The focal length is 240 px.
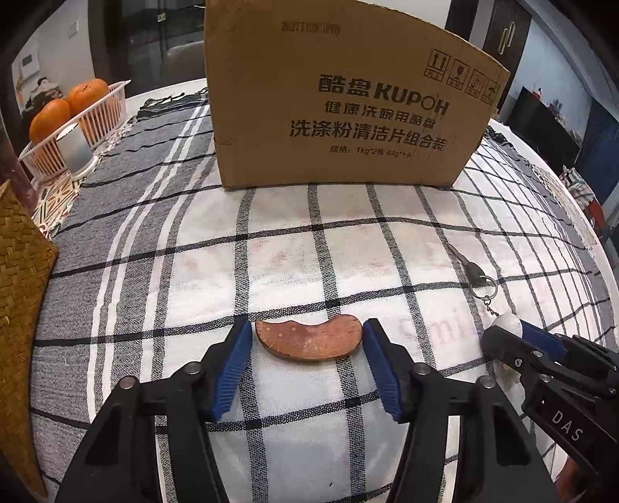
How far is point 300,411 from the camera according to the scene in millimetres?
102

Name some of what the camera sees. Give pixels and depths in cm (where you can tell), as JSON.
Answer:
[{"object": "white plastic basket", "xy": [104, 116]}, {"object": "white cloth", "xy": [301, 255], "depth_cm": 15.3}, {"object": "cardboard box", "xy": [348, 100], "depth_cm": 12.6}]

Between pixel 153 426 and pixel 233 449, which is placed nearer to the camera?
pixel 153 426

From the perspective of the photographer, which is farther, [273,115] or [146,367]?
[273,115]

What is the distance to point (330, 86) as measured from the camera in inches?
4.57

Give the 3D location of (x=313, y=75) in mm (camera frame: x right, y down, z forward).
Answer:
(4, -111, 109)

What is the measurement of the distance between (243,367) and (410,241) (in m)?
0.14

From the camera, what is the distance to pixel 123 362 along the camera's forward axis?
0.10 m

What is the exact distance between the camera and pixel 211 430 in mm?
91

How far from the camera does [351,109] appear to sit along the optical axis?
0.434ft

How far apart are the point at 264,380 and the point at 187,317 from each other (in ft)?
0.19

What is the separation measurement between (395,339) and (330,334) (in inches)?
1.64

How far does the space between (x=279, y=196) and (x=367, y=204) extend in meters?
0.07

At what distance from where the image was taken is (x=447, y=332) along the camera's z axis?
131mm

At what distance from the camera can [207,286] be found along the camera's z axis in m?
0.14

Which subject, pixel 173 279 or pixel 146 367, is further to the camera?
pixel 173 279

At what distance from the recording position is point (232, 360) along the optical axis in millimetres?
88

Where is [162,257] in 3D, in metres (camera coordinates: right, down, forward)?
(-0.099, -0.004, 0.142)
